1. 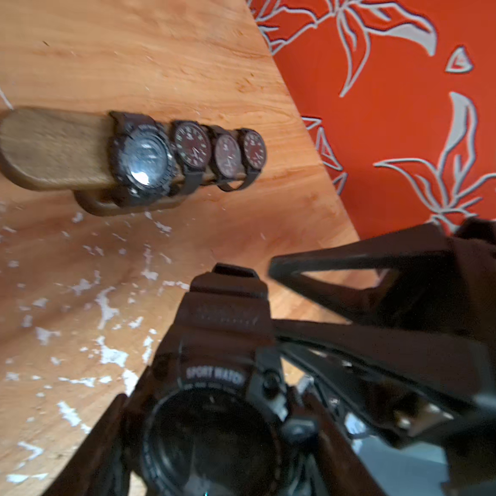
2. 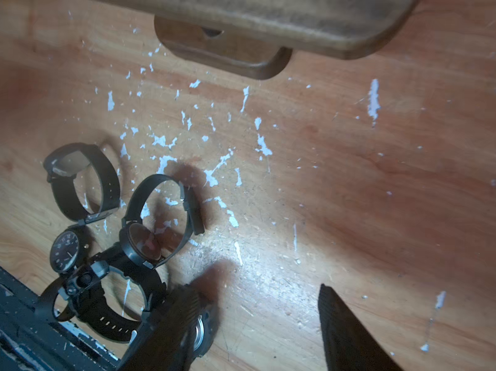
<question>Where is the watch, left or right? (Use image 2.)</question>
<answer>Left</answer>
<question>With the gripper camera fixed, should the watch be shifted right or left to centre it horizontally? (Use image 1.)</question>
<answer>Right</answer>
